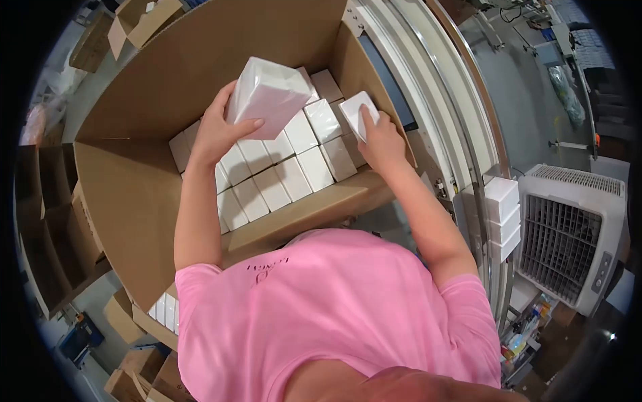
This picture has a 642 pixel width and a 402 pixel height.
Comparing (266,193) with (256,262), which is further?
(266,193)

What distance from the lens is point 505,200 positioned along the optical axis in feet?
1.257

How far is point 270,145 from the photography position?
56.1 centimetres

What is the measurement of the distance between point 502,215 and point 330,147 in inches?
20.37

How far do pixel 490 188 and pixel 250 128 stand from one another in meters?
0.627

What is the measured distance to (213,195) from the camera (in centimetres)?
30.2

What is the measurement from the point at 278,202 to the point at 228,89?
38.2 cm

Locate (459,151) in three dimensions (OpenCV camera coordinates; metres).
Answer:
(0.337, -0.121, 0.412)

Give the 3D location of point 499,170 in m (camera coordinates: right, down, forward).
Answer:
(0.563, -0.097, 0.468)

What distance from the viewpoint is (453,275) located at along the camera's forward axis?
0.839ft

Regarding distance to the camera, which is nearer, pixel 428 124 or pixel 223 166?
pixel 428 124

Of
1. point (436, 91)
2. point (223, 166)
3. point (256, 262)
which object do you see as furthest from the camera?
point (223, 166)

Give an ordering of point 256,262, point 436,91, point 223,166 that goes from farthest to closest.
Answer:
1. point 223,166
2. point 436,91
3. point 256,262

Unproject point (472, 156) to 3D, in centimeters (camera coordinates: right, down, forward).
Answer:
(35.2, -10.6, 37.8)

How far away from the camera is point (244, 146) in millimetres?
773

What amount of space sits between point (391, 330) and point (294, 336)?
9.7 centimetres

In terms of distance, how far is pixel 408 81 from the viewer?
0.397 metres

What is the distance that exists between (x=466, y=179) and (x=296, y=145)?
1.551 ft

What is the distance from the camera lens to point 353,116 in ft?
1.344

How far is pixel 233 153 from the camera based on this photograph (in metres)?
0.556

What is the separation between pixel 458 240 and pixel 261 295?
0.309 meters

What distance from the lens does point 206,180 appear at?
27.1cm
